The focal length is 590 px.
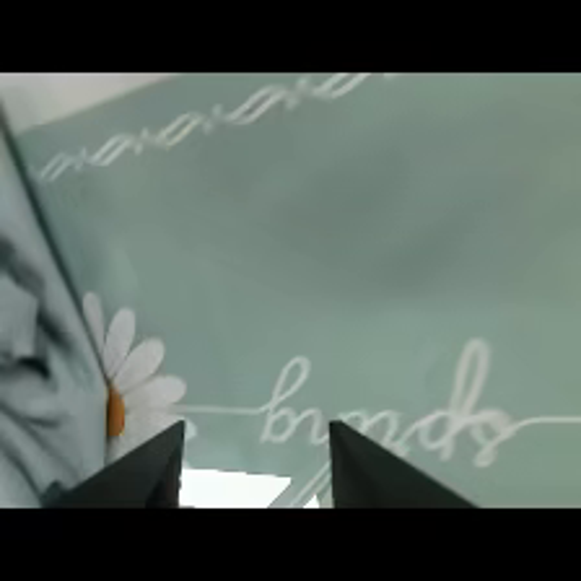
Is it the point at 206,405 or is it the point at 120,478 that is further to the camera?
the point at 206,405

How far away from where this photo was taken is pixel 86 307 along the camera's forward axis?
290mm

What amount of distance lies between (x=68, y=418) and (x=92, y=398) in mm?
18

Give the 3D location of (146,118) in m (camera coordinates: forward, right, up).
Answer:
(0.243, -0.043, 0.084)

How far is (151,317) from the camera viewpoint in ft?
0.903

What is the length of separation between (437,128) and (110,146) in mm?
140

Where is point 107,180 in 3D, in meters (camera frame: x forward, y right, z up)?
(0.264, -0.064, 0.063)

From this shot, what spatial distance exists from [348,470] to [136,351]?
146 millimetres

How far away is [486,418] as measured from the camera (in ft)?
0.672

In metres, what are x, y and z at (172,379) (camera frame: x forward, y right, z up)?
(0.282, -0.038, -0.027)

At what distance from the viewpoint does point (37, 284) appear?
0.290m

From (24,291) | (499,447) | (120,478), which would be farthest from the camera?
(24,291)

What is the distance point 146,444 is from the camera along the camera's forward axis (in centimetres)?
17.1

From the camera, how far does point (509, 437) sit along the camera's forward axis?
20.2cm

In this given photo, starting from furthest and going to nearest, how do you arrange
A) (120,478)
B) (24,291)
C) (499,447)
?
(24,291)
(499,447)
(120,478)

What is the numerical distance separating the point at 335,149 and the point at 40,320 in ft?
0.569

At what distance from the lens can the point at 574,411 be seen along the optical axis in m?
0.187

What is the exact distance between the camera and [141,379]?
29.2 cm

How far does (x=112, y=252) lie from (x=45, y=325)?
0.183 feet

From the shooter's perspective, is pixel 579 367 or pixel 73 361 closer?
pixel 579 367

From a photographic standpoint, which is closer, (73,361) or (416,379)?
(416,379)

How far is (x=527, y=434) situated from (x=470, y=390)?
0.074 ft

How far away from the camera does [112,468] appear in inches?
6.03
